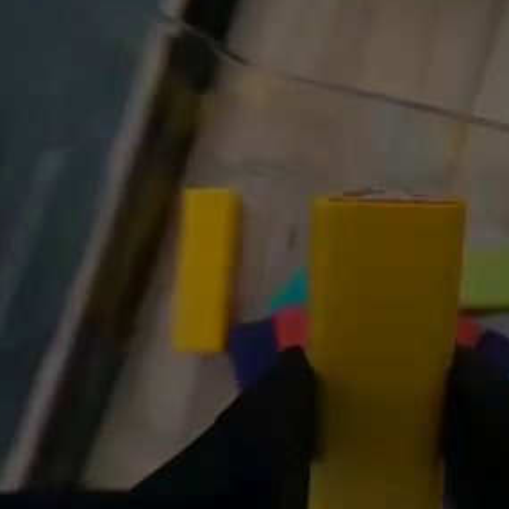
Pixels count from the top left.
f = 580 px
<question>For a 1 centimetre opening, is the long yellow block near (208, 238) narrow enough? Return a boolean.</question>
<answer>false</answer>
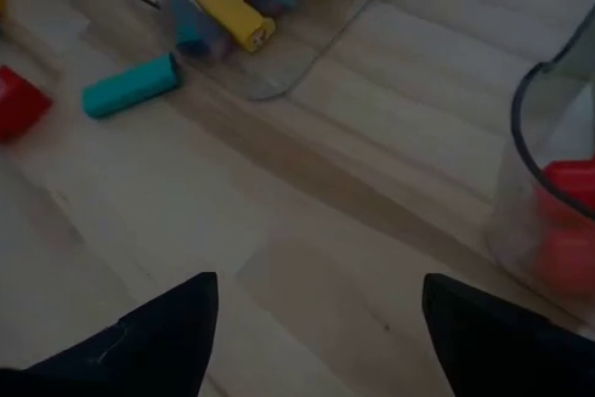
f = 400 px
<question>For a 5 centimetres opening, is the green block near (117, 92) narrow enough? Return a boolean.</question>
<answer>true</answer>
